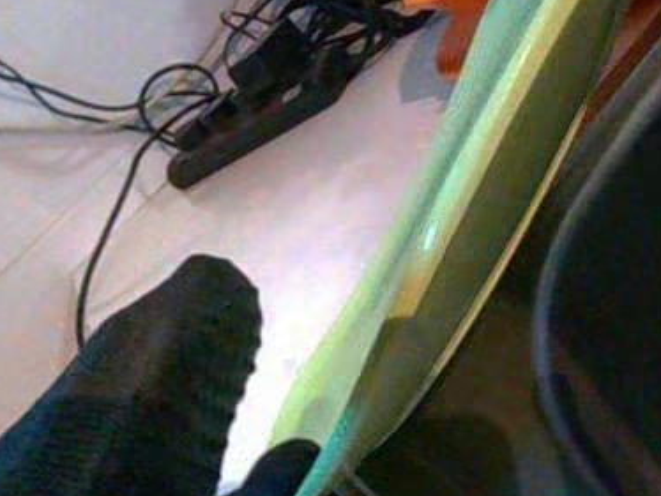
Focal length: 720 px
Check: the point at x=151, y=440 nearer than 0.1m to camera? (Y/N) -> Y
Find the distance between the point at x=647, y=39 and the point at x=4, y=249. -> 70.7cm
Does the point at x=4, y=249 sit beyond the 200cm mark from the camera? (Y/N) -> N
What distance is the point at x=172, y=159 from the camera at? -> 76.4cm
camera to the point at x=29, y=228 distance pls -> 81.3cm
